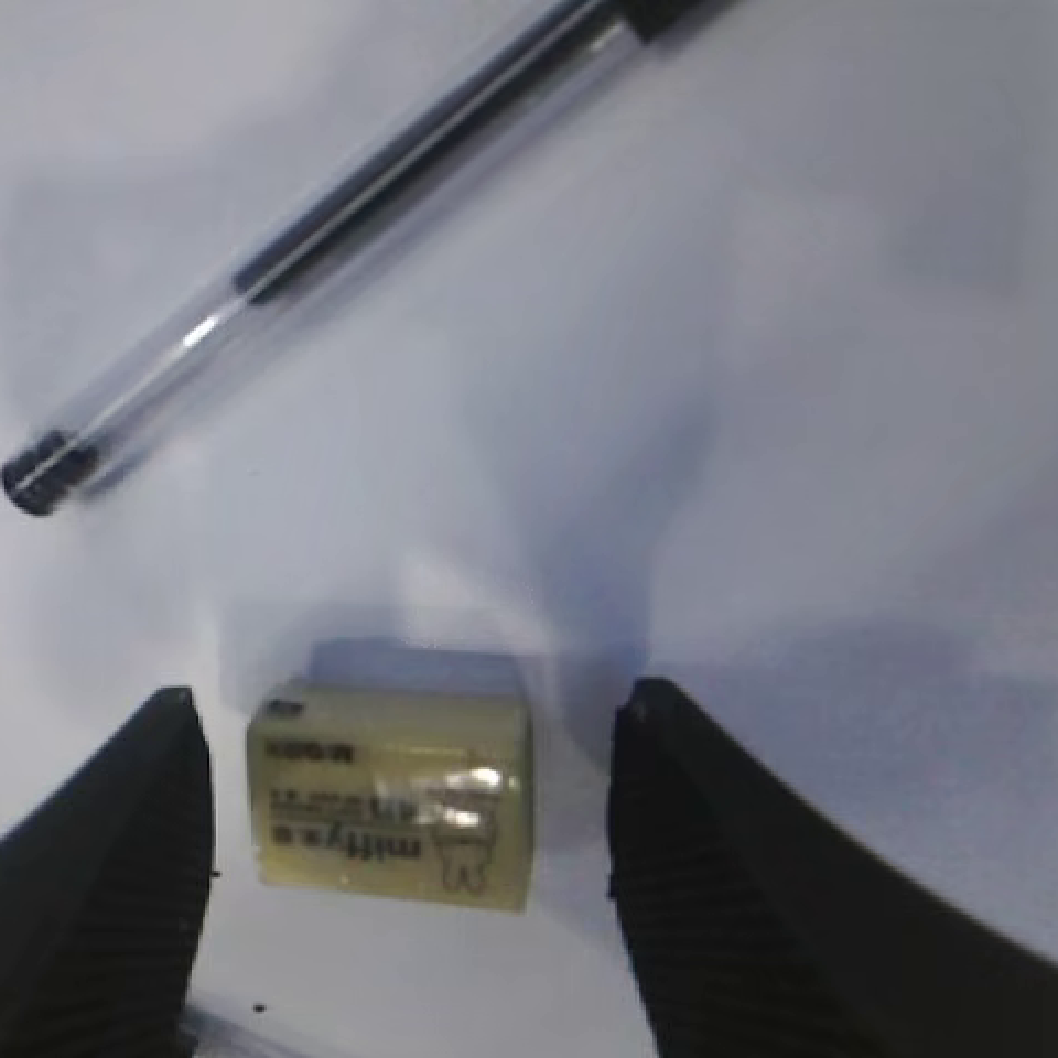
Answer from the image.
Does the yellow eraser surpass 50 millimetres in width? Reply YES or NO. -> NO
What's the biggest dimension of the yellow eraser (mm)? No need to be exact. -> 32 millimetres
